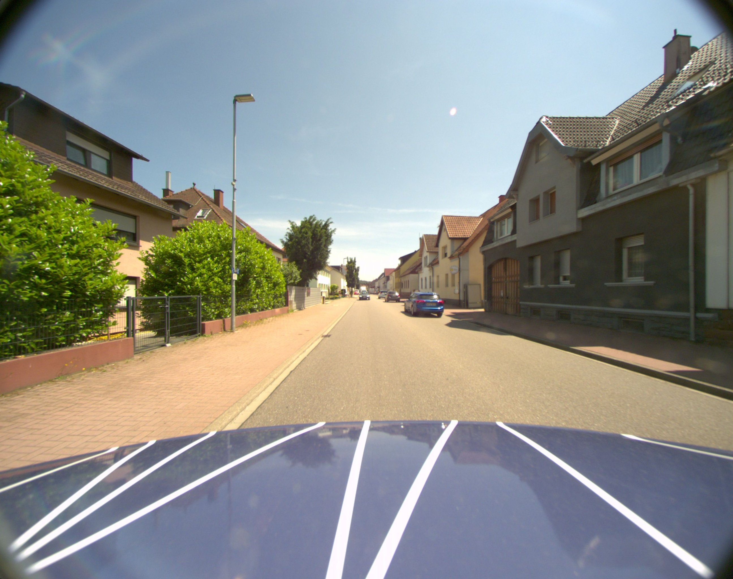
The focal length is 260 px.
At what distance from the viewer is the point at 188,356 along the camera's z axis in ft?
20.4

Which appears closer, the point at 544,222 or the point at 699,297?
the point at 699,297

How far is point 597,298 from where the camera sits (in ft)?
30.9

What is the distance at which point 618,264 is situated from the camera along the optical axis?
871 cm

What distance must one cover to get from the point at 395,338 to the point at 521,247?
933 cm

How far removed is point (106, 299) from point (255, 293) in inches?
258

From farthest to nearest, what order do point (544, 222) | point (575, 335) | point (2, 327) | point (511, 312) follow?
point (511, 312)
point (544, 222)
point (575, 335)
point (2, 327)

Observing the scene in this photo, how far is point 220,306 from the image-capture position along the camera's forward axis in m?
9.07

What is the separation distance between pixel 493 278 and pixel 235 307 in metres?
15.7

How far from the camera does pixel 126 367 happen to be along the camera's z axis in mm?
5273

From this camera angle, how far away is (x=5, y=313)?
3.64m

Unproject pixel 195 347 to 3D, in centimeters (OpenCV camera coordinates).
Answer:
(-479, 154, 716)

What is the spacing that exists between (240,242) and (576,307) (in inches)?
543

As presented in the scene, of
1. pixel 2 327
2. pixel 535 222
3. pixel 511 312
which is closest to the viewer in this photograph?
pixel 2 327

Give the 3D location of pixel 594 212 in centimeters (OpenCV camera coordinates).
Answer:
(820, -287, 931)

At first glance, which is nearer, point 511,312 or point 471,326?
point 471,326

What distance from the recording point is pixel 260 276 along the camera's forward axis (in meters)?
11.7

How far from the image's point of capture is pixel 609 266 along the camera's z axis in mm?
8975

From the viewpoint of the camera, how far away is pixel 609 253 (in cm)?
896

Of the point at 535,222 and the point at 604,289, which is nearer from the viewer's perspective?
the point at 604,289

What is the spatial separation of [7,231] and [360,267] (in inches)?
2164

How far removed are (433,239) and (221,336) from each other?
30.7 m

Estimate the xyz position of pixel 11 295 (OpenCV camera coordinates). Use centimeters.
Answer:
(-499, 5, 360)
